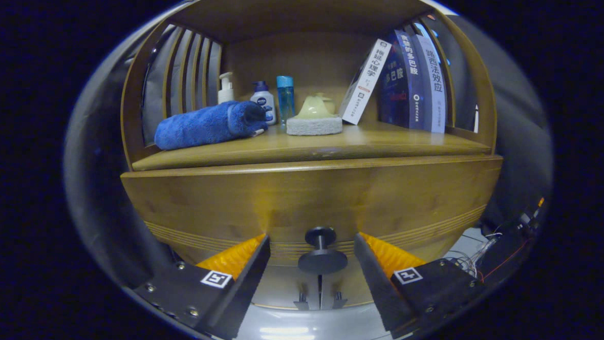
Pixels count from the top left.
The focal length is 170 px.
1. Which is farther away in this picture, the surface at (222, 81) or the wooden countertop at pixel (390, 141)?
That's the surface at (222, 81).
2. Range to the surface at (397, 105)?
It's 28.1 centimeters away.
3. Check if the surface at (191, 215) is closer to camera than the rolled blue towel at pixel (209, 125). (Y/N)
Y
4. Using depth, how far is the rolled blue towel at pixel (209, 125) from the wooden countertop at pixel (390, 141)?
Roughly 21.2 centimeters.
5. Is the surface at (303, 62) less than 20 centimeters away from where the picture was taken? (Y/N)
N
